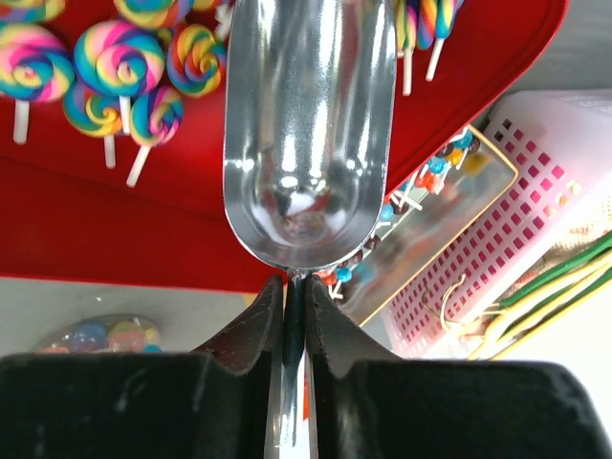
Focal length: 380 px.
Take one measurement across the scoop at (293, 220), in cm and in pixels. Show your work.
True size ≈ 5.2 cm
Endpoints: (228, 217), (375, 224)
Size in the image = √((375 − 228)² + (224 − 217)²) = 147 px
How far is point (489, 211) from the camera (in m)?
0.285
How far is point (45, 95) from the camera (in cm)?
11.9
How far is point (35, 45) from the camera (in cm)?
11.4
